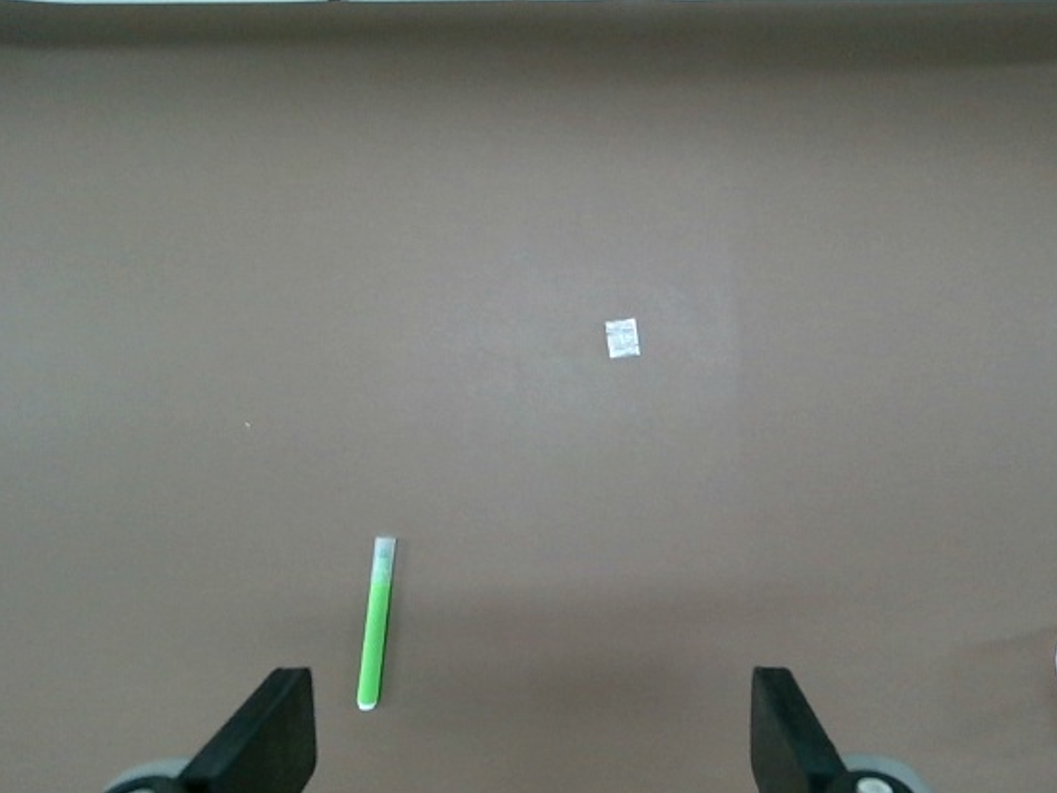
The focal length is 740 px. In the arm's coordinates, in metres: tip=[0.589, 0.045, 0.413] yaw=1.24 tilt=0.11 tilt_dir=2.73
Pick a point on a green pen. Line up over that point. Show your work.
Green pen: pixel (387, 547)
Going straight down, the gripper lands at: (565, 497)
Offset right in the image: about -0.139 m
Offset up in the image: about -0.037 m
Image right, in the arm's axes = (cos(yaw), sin(yaw)) = (cos(1.24), sin(1.24)) = (0.325, 0.946)
Image up, in the arm's axes = (-sin(yaw), cos(yaw)) = (-0.946, 0.325)
Move = offset right * image right + offset up * image up = -0.139 * (0.325, 0.946) + (-0.037) * (-0.946, 0.325) = (-0.010, -0.144) m
Target = tip + move = (0.589, 0.045) + (-0.010, -0.144) = (0.579, -0.099) m
Length of the move = sqrt((-0.010)^2 + (-0.144)^2) = 0.144 m
Already lined up (within 0.02 m)? 0.144 >= 0.02, so no
